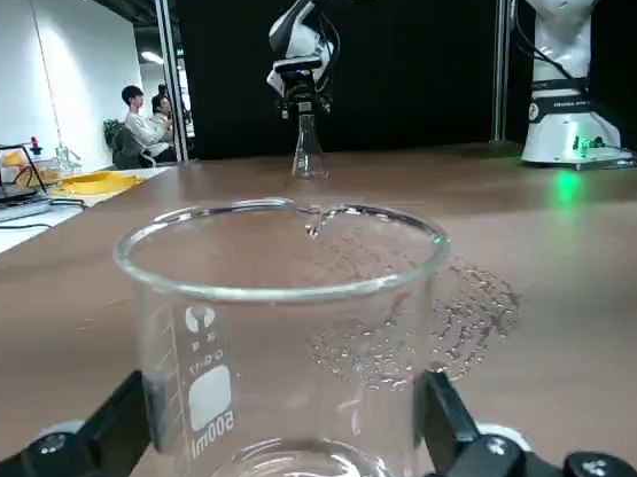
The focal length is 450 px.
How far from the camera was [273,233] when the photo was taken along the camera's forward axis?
19.2cm

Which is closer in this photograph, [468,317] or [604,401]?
[604,401]

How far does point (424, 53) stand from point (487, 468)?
166.1cm

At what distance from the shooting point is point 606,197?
667 millimetres

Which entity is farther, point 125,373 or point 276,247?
point 125,373

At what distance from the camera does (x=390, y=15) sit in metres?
1.513

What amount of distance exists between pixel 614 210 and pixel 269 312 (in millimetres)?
622

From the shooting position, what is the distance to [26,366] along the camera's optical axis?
11.79 inches

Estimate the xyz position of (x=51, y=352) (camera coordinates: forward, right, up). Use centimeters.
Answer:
(31.7, -19.2, -8.2)

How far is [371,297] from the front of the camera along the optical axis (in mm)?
137

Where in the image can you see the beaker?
(279, 330)

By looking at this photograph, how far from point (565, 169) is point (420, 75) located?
2.608ft

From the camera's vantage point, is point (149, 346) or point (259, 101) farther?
point (259, 101)

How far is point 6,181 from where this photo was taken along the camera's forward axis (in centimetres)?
108.8

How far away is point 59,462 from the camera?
0.090 m

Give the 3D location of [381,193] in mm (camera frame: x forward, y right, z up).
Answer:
(808, 114, 82)

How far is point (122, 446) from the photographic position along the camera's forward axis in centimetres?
11.5

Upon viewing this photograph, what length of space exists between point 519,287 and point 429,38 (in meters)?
1.402
